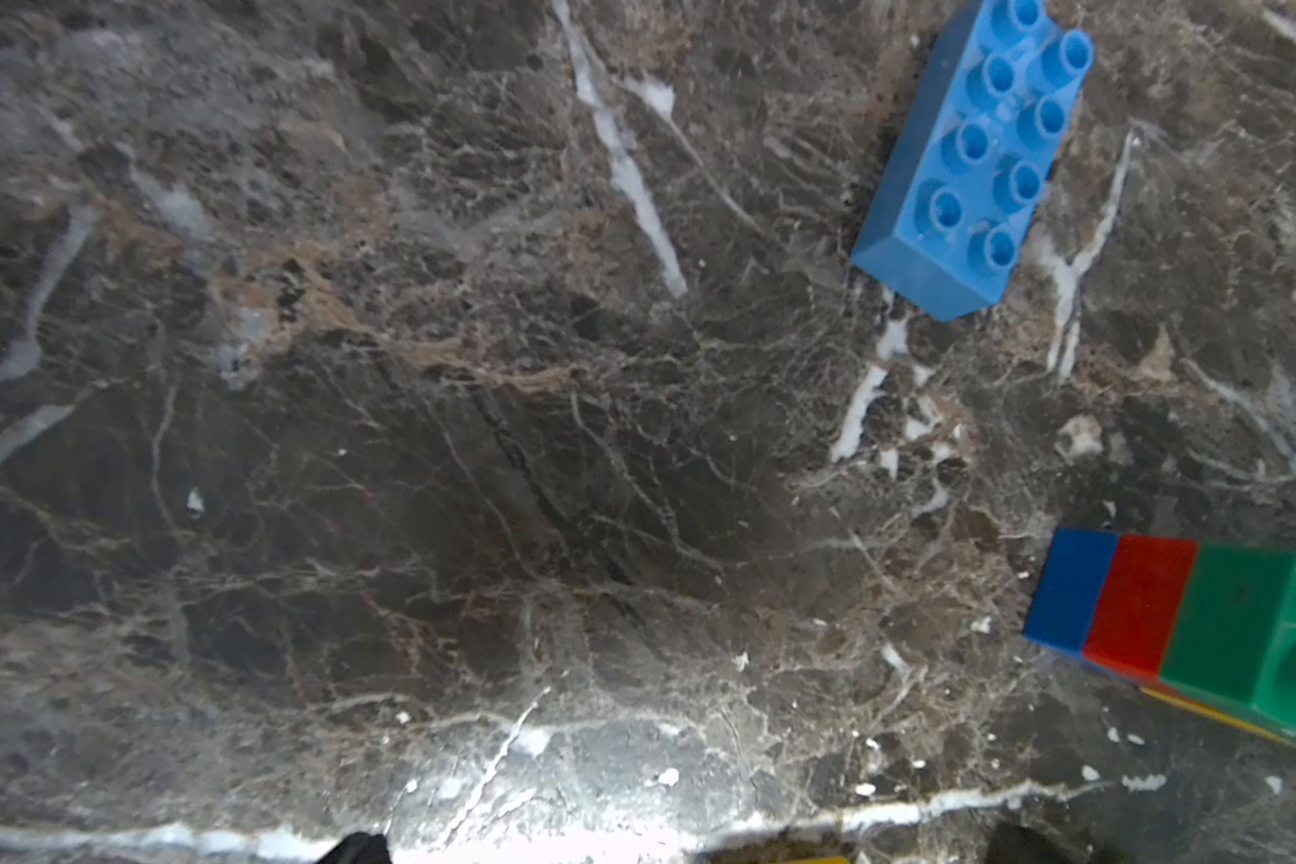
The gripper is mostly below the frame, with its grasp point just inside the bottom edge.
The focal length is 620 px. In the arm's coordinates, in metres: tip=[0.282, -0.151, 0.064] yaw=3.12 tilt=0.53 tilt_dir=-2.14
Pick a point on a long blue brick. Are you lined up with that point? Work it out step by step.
Long blue brick: at (969, 148)
Going straight down, the gripper lands at: (616, 732)
Gap right in the picture ≈ 0.078 m
Gap up in the picture ≈ 0.127 m
Picture right, in the arm's axes = (cos(yaw), sin(yaw)) = (cos(3.12), sin(3.12)) = (-1.000, 0.022)
Picture up, in the arm's axes = (-sin(yaw), cos(yaw)) = (-0.022, -1.000)
Move = gap right · picture right + gap up · picture up = 0.078 · (-1.000, 0.022) + 0.127 · (-0.022, -1.000) = (-0.081, -0.125) m
Target = tip + move = (0.282, -0.151) + (-0.081, -0.125) = (0.201, -0.276) m
Distance to move = √((-0.081)² + (-0.125)²) = 0.149 m
Lined up (within 0.02 m)? 0.149 ≥ 0.02, so no
